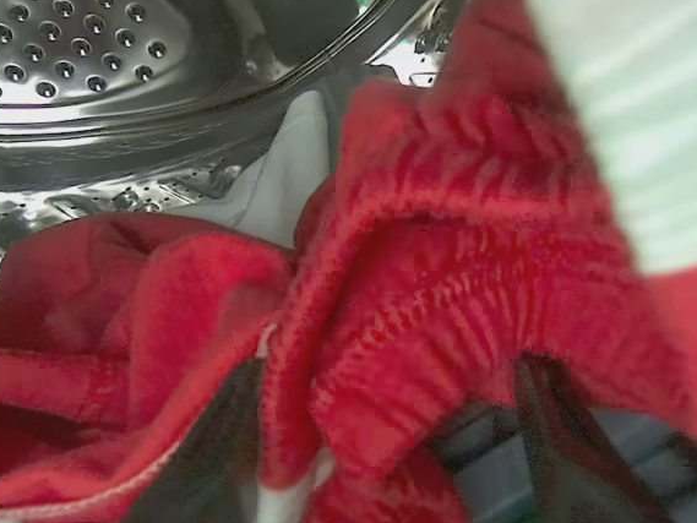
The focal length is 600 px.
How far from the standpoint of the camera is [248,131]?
0.365 meters

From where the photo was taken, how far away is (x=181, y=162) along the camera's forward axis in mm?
362

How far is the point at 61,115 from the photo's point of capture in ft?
1.160

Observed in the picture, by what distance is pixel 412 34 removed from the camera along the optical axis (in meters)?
0.338

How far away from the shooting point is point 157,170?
0.363 m

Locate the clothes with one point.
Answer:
[463,244]

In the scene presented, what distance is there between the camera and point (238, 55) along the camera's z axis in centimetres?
35.2
